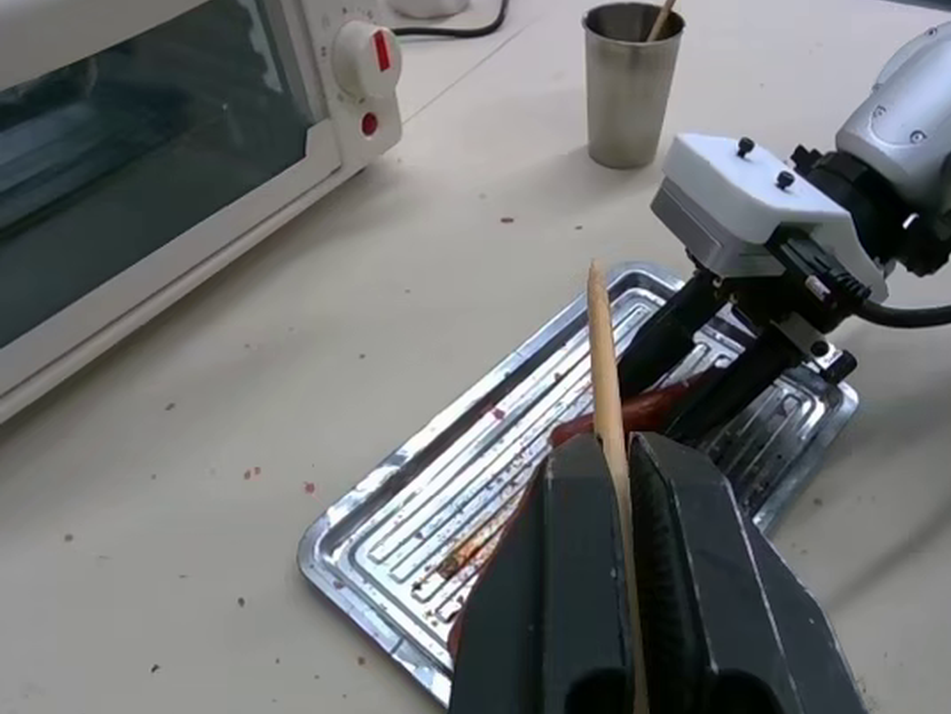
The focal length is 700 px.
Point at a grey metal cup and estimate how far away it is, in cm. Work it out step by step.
Pixel: (628, 71)
Endpoints: (588, 85), (669, 85)
Size in pixels = 669 − 588 = 81 px
Actual size ≈ 5.3 cm
Depth = focal length × actual size ÷ size in pixels = 700 × 5.3 ÷ 81 = 45.8 cm
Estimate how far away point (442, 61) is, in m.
0.589
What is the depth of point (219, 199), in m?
0.377
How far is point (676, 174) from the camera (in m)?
0.238
